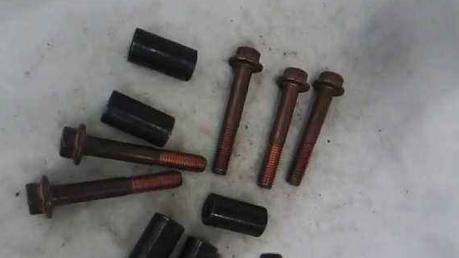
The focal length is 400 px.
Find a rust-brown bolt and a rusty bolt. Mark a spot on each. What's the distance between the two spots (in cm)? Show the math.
Rust-brown bolt: pixel (244, 62), depth: about 22.7 cm
Rusty bolt: pixel (45, 195), depth: about 18.3 cm
Offset in the image plane: about 11.6 cm
Depth offset = 22.7 - 18.3 = 4.4 cm
Straight-line distance = sqrt(offset in the image plane^2 + depth offset^2) = sqrt(11.6^2 + 4.4^2) = 12.4 cm
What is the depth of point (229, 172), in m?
0.233
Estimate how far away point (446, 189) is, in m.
0.294
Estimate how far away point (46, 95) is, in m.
0.200
